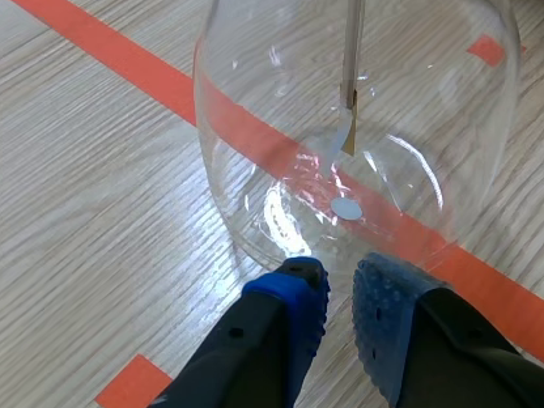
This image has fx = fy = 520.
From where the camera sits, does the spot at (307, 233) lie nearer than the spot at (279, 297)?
No.
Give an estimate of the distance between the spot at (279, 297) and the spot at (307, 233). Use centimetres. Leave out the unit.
6.4
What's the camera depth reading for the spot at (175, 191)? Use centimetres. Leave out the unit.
20.7
